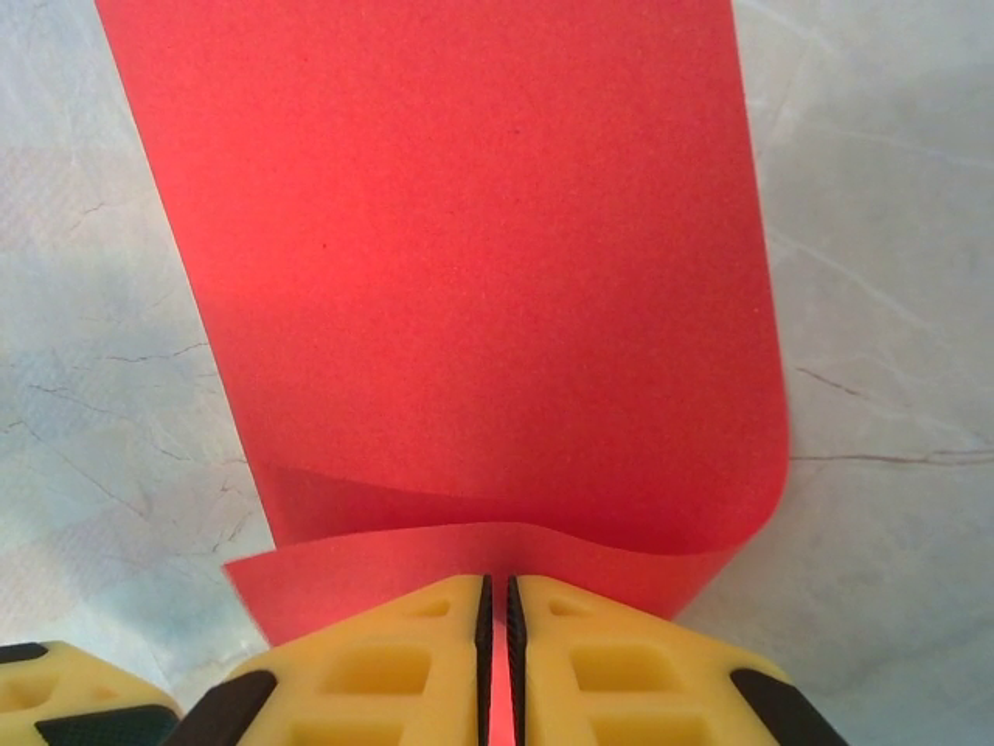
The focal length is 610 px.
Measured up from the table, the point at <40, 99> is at 0.0 cm.
